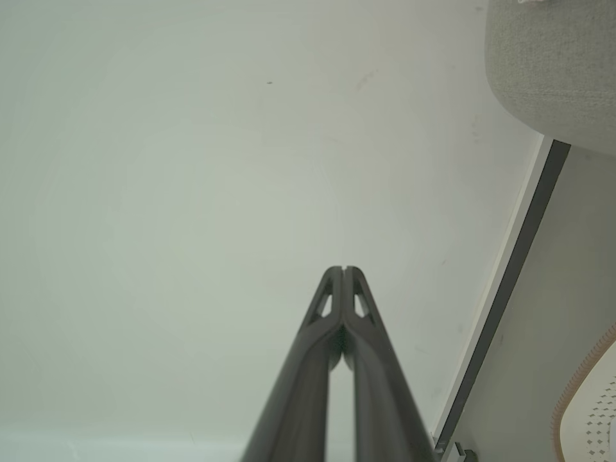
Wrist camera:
distance camera point (101, 129)
That's 627 millimetres.
Can you tell how far point (177, 323) is from the camera?
Approximately 797 millimetres.
Could you figure out which of point (236, 35) and point (15, 215) is farther away?
Point (15, 215) is the more distant one.
